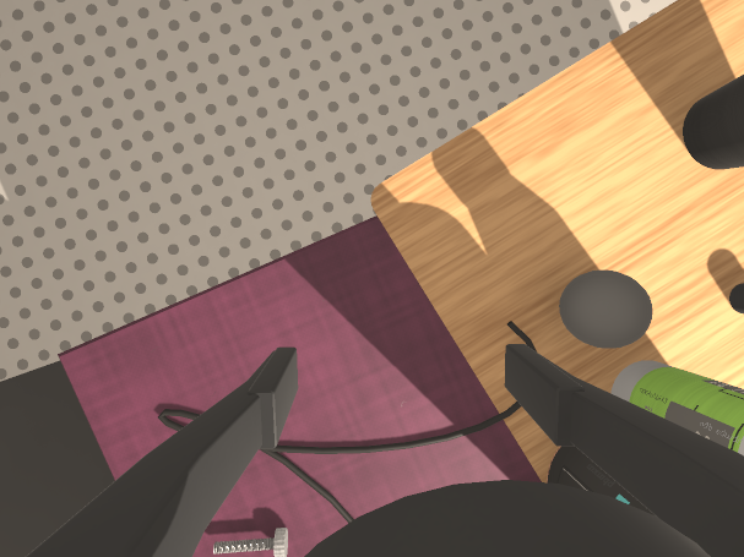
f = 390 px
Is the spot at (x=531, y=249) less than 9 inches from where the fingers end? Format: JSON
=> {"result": true}
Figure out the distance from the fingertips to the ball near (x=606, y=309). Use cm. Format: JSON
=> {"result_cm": 12.0}
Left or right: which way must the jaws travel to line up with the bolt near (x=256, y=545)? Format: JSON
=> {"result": "left"}
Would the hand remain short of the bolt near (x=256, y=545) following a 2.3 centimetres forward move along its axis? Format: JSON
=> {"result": true}
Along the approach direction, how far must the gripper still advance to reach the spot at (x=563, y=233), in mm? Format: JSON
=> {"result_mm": 94}
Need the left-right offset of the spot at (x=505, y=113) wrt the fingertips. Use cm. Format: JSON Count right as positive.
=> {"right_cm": 7.1}
